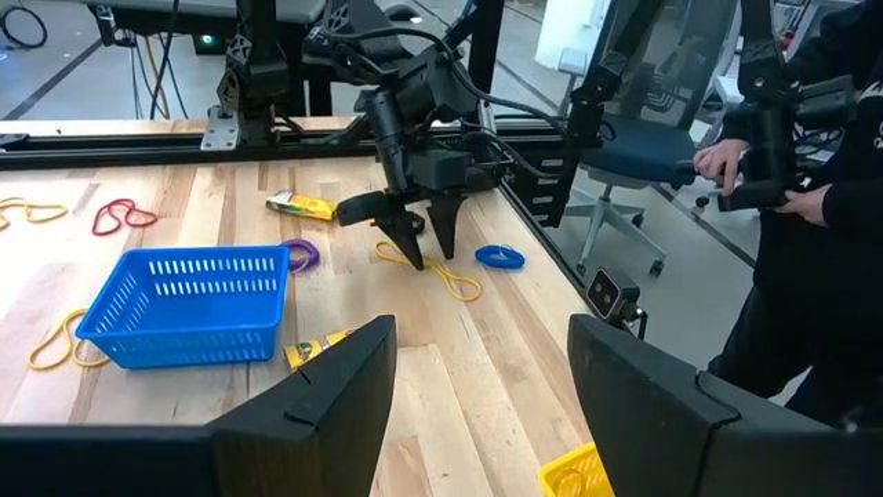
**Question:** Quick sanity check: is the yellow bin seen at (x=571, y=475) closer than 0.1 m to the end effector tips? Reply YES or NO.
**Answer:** NO

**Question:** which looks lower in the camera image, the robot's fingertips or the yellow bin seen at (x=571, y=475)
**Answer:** the yellow bin seen at (x=571, y=475)

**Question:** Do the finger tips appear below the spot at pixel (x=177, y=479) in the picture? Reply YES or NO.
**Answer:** NO

